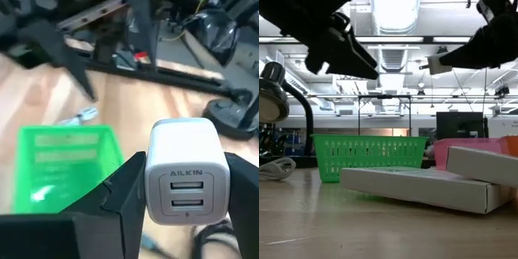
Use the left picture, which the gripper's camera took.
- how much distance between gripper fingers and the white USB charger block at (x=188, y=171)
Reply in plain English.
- Straight-line range from the fingertips to the white USB charger block at (x=188, y=171): 2.4cm.
